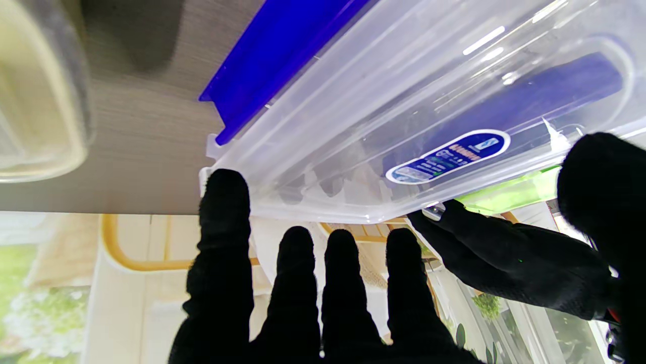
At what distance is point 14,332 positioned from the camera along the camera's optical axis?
241 millimetres

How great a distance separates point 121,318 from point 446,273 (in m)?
0.644

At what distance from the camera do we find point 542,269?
0.580ft

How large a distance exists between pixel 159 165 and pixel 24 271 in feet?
0.629

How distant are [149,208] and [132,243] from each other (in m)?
0.057

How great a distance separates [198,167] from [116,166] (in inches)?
2.35

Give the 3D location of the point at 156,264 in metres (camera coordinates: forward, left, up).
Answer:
(0.331, 0.210, -0.102)

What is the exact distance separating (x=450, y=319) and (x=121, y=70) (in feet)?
2.212

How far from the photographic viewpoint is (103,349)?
0.886 feet

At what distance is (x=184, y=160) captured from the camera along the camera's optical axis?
0.736 ft

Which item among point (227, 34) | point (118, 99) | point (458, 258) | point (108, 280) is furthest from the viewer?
point (108, 280)

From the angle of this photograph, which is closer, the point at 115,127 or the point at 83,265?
the point at 115,127

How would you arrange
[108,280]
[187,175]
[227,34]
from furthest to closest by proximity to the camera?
[108,280]
[187,175]
[227,34]

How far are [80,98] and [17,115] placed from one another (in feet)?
0.056

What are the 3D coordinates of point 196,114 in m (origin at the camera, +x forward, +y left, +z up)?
(0.176, 0.085, 0.041)

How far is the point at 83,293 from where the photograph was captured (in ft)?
0.925

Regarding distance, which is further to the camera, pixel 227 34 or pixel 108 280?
pixel 108 280

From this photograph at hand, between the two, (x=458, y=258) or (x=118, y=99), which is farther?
(x=458, y=258)

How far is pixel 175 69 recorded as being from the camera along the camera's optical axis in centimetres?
14.1

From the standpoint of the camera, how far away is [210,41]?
0.130 m

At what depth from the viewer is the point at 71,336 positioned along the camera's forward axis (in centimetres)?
26.1

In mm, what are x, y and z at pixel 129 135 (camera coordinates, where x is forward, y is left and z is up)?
(184, 134, 29)

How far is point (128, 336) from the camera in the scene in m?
0.286
